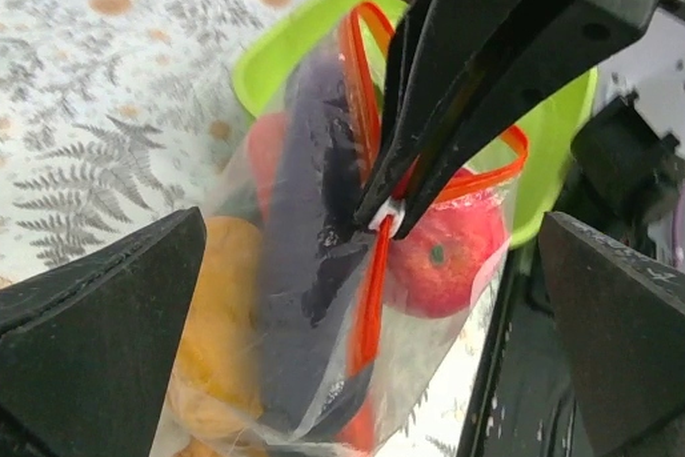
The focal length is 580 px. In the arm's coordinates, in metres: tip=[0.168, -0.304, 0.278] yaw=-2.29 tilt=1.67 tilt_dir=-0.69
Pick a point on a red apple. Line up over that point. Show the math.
Red apple: pixel (455, 243)
Spot straight below the gripper: (316, 360)
Error right in the image: about 0.053 m
Error up in the image: about 0.053 m
Image right, in the arm's axes = (cos(yaw), sin(yaw)) = (cos(-2.29), sin(-2.29)) = (-0.659, -0.752)
Image up, in the arm's axes = (-sin(yaw), cos(yaw)) = (0.752, -0.659)
Move = error right * image right + error up * image up = 0.053 * (-0.659, -0.752) + 0.053 * (0.752, -0.659) = (0.005, -0.075) m
Target = tip + move = (0.168, -0.304) + (0.005, -0.075) = (0.173, -0.379) m
Distance to move = sqrt(0.005^2 + (-0.075)^2) = 0.075 m
Lined up before moving (within 0.02 m)? 0.075 >= 0.02, so no
